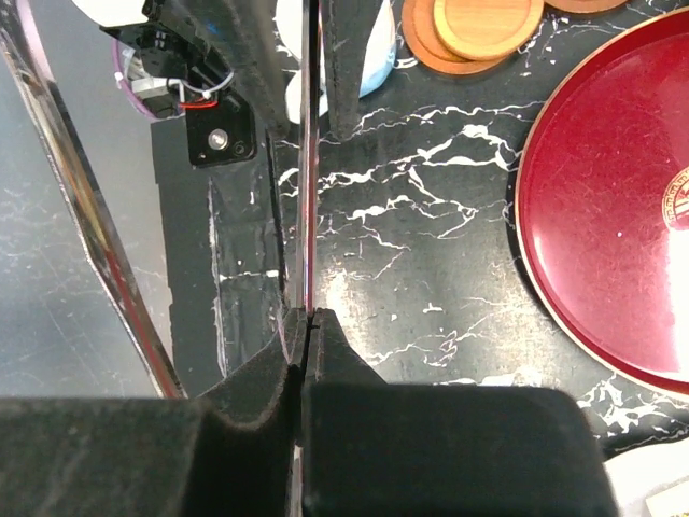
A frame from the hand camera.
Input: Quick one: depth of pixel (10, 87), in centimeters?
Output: 52 cm
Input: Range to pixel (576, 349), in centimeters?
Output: 39 cm
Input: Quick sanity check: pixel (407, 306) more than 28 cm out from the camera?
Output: yes
